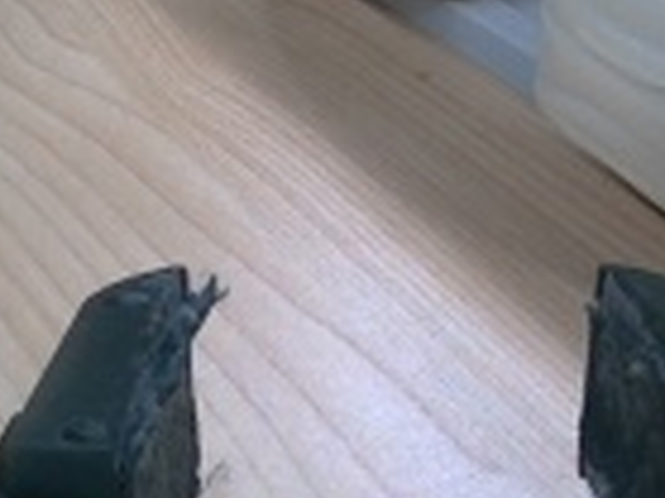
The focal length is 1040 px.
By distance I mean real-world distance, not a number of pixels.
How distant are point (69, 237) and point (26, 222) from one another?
0.012m

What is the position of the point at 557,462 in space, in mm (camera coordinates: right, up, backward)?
(39, -37, -178)

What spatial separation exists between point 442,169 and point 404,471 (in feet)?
0.235

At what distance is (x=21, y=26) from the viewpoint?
27.7 centimetres

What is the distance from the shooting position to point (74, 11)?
277 millimetres

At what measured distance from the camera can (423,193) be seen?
0.221 m

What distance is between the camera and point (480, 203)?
218 millimetres

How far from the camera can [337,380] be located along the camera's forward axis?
0.194 meters

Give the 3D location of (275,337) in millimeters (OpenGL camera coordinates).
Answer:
(-11, -17, -203)

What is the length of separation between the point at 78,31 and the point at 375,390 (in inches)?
5.39

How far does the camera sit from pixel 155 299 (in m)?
0.100

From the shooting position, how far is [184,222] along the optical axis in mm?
225

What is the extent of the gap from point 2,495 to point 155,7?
21.8 cm

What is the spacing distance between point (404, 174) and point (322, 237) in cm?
2.3

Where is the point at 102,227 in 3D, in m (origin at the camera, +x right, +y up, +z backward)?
(-0.050, 0.005, -0.227)

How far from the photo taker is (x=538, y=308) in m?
0.199

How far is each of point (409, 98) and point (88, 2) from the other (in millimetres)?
97

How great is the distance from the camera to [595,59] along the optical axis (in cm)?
17.0
